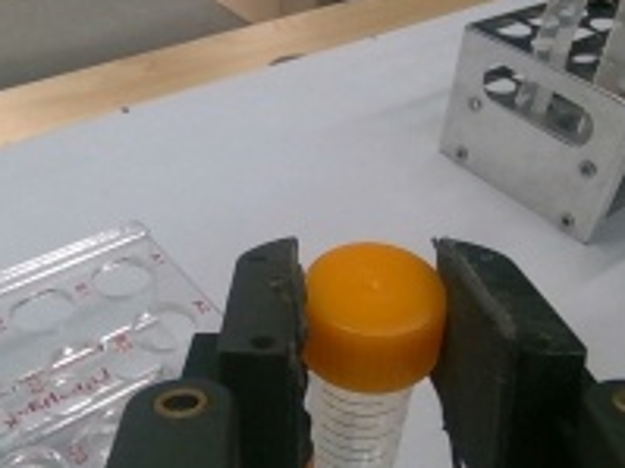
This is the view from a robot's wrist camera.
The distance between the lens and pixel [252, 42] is 54 centimeters.
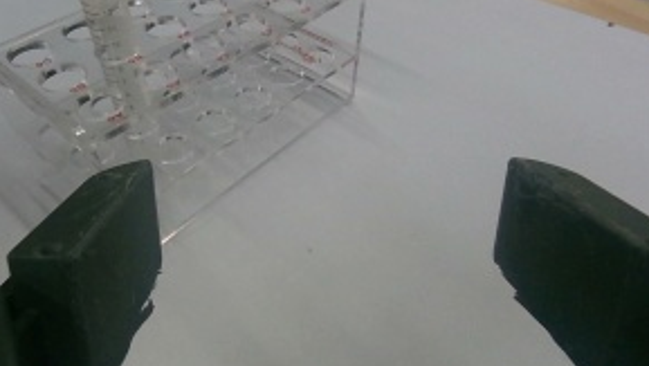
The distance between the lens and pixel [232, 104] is 23 centimeters.
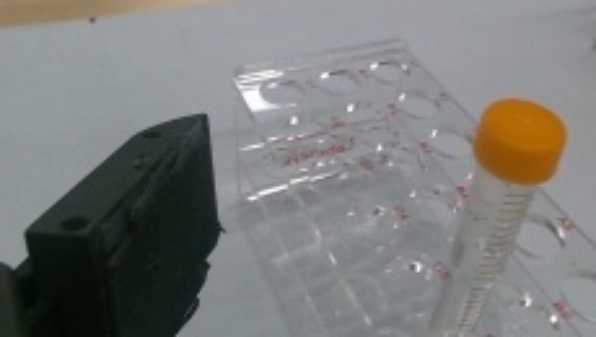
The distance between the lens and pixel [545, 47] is 38 centimeters.
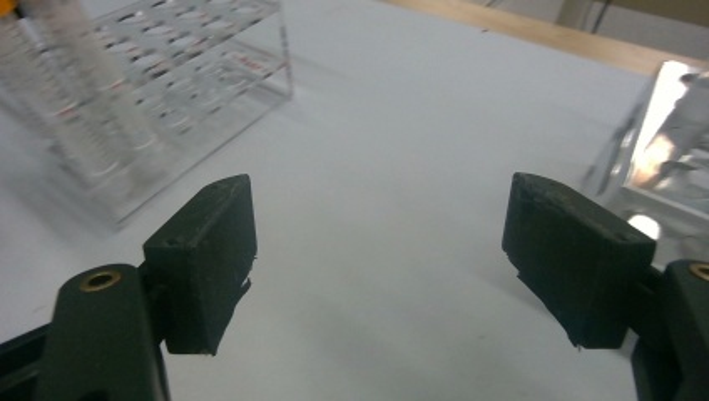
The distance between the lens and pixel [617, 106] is 27 centimeters.
